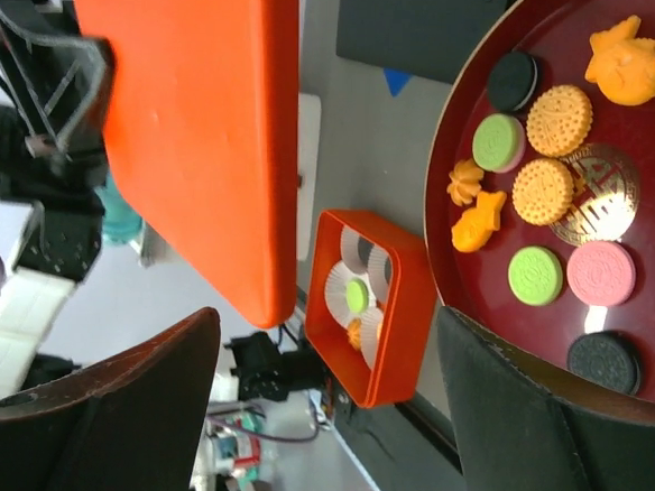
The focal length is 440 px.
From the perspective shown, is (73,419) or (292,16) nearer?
(73,419)

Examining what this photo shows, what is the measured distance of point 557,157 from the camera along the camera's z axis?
0.315 metres

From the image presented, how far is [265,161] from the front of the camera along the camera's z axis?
144 millimetres

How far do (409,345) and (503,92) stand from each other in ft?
0.838

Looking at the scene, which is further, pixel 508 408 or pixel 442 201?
pixel 442 201

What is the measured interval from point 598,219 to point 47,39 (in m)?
0.355

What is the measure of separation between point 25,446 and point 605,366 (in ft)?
1.014

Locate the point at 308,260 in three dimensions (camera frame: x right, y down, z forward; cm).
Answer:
(-3.1, 2.6, 74.3)

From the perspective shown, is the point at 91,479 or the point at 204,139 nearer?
the point at 91,479

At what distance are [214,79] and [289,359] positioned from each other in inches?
21.24

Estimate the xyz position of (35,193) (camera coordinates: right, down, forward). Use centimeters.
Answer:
(-23.7, -4.2, 35.9)

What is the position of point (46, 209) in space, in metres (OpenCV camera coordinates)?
(-0.234, -0.030, 0.369)

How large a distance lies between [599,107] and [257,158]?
255 mm

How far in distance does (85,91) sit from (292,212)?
174 millimetres

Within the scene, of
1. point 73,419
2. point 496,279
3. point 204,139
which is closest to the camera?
point 73,419

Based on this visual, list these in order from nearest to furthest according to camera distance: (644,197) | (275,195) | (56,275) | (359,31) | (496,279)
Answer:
(275,195)
(644,197)
(496,279)
(56,275)
(359,31)

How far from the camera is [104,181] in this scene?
15.08 inches

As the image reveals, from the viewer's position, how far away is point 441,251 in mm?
415

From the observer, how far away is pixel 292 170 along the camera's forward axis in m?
0.149

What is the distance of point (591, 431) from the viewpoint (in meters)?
0.059

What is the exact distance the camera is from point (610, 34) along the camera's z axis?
0.892 feet

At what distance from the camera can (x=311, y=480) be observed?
733 mm

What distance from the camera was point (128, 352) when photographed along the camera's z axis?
0.100 metres
